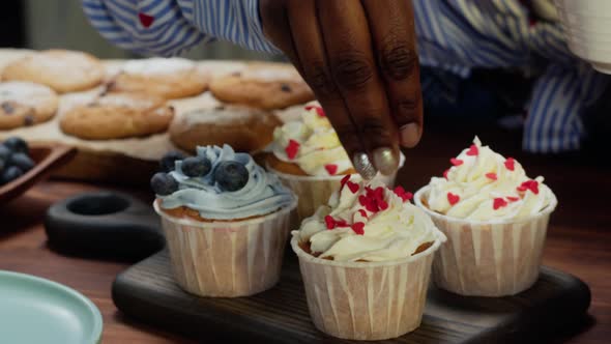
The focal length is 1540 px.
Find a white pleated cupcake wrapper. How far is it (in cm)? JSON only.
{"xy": [366, 294], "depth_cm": 71.1}
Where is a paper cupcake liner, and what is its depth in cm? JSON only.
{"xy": [488, 253], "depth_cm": 75.1}
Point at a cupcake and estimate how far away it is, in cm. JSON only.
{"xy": [488, 223], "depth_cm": 74.3}
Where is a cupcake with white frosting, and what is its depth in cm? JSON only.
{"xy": [366, 262], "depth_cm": 70.6}
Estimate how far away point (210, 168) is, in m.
0.782
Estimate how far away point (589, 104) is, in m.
0.975
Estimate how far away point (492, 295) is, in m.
0.749
